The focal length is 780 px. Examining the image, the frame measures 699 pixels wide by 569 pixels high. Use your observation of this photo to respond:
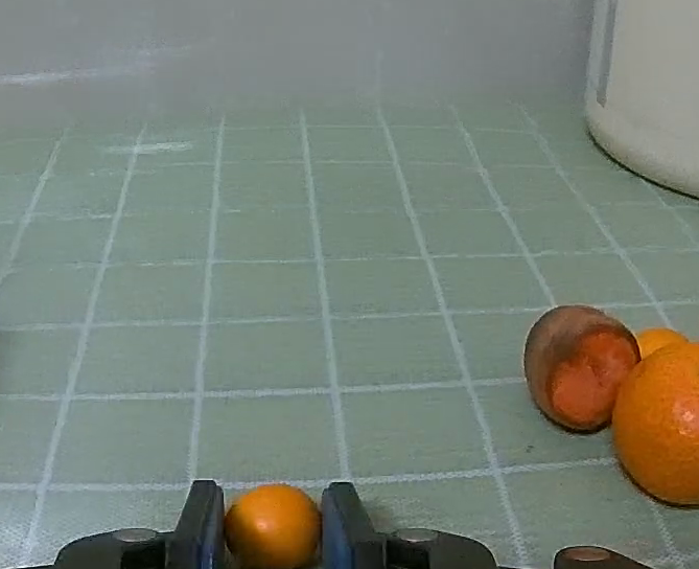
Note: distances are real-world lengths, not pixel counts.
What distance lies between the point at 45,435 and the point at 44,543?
0.123 ft

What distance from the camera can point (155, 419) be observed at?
19.9 centimetres

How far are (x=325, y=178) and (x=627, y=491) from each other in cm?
18.6

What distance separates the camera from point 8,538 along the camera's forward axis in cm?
16.2

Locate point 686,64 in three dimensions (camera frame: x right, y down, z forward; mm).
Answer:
(140, -90, 291)

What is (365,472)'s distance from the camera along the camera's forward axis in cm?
18.6

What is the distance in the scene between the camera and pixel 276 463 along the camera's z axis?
18.8 cm

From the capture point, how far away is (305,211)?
29.5 cm

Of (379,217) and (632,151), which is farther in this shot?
(632,151)

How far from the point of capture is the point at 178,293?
0.25 m

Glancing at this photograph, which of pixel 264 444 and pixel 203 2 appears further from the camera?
pixel 203 2

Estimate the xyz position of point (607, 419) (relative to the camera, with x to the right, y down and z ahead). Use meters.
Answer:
(0.067, 0.034, 0.192)

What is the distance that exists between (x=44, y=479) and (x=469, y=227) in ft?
0.58

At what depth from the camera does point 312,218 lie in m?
0.29

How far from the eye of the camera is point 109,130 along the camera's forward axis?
0.36m

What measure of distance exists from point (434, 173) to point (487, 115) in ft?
0.26

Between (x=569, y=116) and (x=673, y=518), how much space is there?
0.27 m

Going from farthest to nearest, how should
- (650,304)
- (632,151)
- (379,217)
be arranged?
(632,151) → (379,217) → (650,304)

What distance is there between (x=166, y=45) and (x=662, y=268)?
0.884ft

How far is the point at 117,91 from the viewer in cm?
40.0

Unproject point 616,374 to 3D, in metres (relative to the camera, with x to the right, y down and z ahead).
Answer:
(0.066, 0.022, 0.184)

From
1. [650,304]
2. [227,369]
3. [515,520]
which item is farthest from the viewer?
[650,304]
